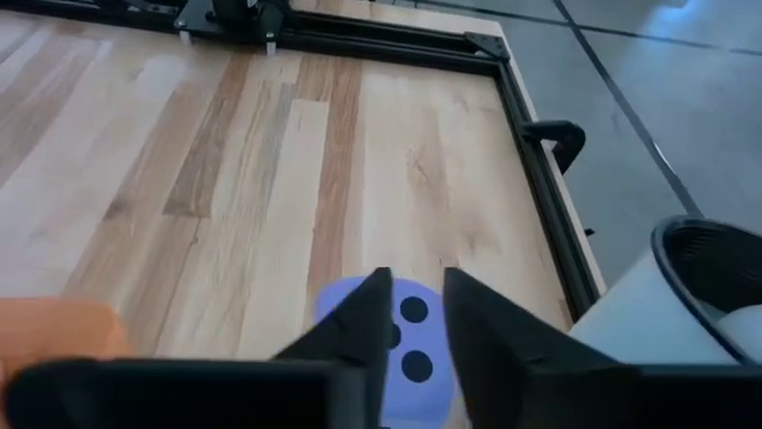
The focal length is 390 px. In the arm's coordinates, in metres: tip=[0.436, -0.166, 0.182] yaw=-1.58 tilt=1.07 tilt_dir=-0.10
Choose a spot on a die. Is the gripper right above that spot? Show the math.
Die: pixel (411, 347)
Spot straight below the gripper: below the picture
Gap right in the picture ≈ 0.025 m
Gap up in the picture ≈ 0.026 m
Picture right, in the arm's axes = (cos(yaw), sin(yaw)) = (cos(-1.58), sin(-1.58)) = (-0.009, -1.000)
Picture up, in the arm's axes = (-sin(yaw), cos(yaw)) = (1.000, -0.009)
Move = gap right × picture right + gap up × picture up = 0.025 × (-0.009, -1.000) + 0.026 × (1.000, -0.009) = (0.026, -0.025) m
New position = tip + move = (0.436, -0.166) + (0.026, -0.025) = (0.462, -0.191) m
Length of the move = √(0.026² + (-0.025)²) = 0.036 m
Lined up (within 0.02 m)? 0.036 ≥ 0.02, so no
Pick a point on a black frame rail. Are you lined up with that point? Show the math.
Black frame rail: pixel (542, 179)
Spot straight below the gripper: below the picture
Gap right in the picture ≈ 0.193 m
Gap up in the picture ≈ 0.244 m
Picture right, in the arm's axes = (cos(yaw), sin(yaw)) = (cos(-1.58), sin(-1.58)) = (-0.009, -1.000)
Picture up, in the arm's axes = (-sin(yaw), cos(yaw)) = (1.000, -0.009)
Move = gap right × picture right + gap up × picture up = 0.193 × (-0.009, -1.000) + 0.244 × (1.000, -0.009) = (0.242, -0.195) m
New position = tip + move = (0.436, -0.166) + (0.242, -0.195) = (0.678, -0.361) m
Length of the move = √(0.242² + (-0.195)²) = 0.311 m
Lined up (within 0.02 m)? 0.311 ≥ 0.02, so no
